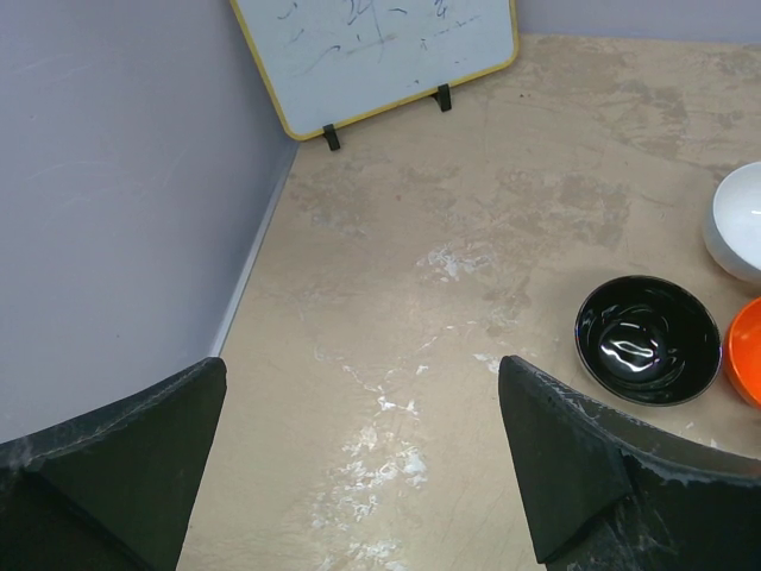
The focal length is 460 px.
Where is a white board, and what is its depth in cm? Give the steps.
Position in the image: (339, 62)
Opposite edges: (259, 70), (496, 70)
Size in pixels = 496 - 259 = 237 px
Real size ≈ 28.2 cm
Depth = focal length × real size / size in pixels = 460 × 28.2 / 237 = 54.7 cm
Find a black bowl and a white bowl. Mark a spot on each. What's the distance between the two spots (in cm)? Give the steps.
Black bowl: pixel (648, 339), depth ≈ 41.4 cm
White bowl: pixel (733, 220), depth ≈ 43.0 cm
Gap across the image ≈ 14.2 cm
Depth gap = 43.0 - 41.4 = 1.6 cm
Distance = √(gap across the image² + depth gap²) = √(14.2² + 1.6²) = 14.3 cm
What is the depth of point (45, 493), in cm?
7.0
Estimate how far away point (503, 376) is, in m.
0.141
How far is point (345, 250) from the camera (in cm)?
52.3
